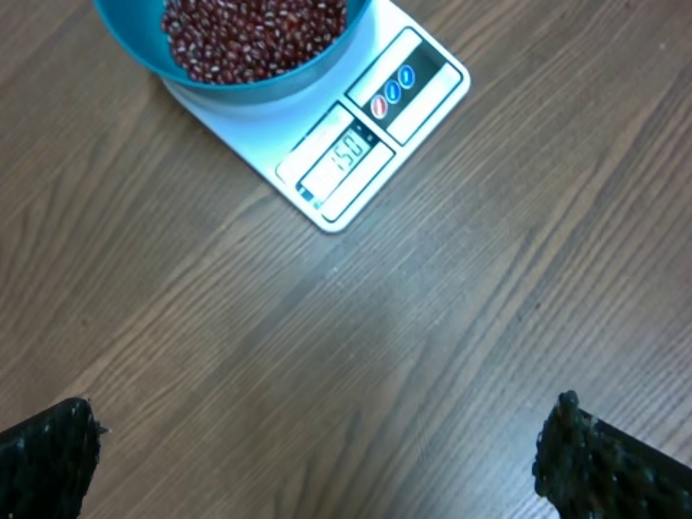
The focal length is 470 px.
[request] Looking down the gripper's axis, how far ahead of the tips is the blue bowl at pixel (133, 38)? Roughly is fine.
[reply] 23 centimetres from the fingertips.
[request] Looking down the gripper's axis, how far ahead of the tips is the white scale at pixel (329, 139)? Roughly is fine.
[reply] 26 centimetres from the fingertips.
[request] How far is the blue bowl displaced sideways from the gripper fingers? Roughly is fine.
[reply] Roughly 11 centimetres left for the blue bowl.
[request] How much up or down, in gripper terms, separates the jaws' aim from the blue bowl? Roughly is fine.
[reply] Estimate: 7 centimetres up.
